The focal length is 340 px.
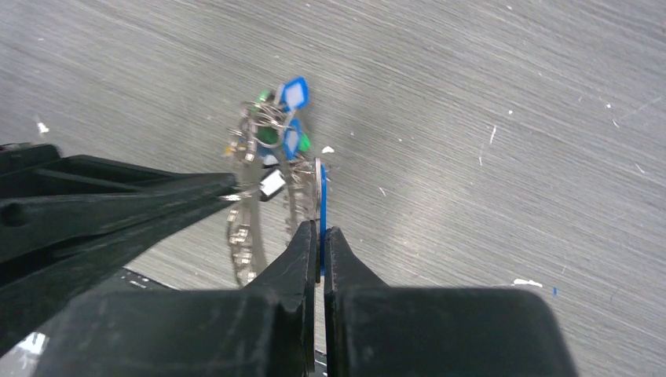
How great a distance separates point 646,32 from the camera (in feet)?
0.970

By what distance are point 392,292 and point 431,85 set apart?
30.7 centimetres

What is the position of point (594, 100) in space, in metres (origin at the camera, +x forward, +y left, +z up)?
(0.305, -0.241, 0.084)

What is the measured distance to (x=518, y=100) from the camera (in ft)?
1.010

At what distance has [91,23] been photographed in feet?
1.028

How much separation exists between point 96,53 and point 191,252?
0.686ft

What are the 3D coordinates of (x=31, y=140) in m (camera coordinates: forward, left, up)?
(0.330, 0.292, 0.051)

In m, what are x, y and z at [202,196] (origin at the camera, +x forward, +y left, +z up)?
(0.148, 0.055, -0.002)

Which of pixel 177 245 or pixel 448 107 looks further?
pixel 177 245

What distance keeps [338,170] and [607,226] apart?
0.261 meters

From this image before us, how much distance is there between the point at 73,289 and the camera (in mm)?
118

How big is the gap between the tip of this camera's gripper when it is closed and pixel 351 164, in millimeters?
179

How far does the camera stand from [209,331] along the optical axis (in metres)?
0.032

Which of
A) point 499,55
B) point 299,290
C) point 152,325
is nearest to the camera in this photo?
point 152,325

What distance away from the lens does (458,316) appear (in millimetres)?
33

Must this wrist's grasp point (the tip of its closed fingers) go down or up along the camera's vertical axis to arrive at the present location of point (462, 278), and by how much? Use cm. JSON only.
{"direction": "down", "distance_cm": 6.6}

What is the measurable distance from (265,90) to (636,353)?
44.3cm

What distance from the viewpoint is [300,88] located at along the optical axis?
0.997 ft

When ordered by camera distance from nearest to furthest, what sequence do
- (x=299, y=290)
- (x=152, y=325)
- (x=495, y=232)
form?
(x=152, y=325)
(x=299, y=290)
(x=495, y=232)

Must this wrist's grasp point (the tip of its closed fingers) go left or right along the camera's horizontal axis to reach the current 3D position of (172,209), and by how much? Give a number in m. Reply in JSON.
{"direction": "left", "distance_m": 0.061}

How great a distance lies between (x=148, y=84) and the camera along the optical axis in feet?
1.045

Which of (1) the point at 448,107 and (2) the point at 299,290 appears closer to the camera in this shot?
(2) the point at 299,290

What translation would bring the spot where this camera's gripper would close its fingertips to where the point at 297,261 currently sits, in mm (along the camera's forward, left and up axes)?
(-50, 6, -2)

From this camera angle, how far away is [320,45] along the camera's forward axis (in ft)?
1.012

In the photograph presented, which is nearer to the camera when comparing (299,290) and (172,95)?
(299,290)

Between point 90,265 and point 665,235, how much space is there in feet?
1.474

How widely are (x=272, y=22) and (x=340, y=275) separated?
0.938ft
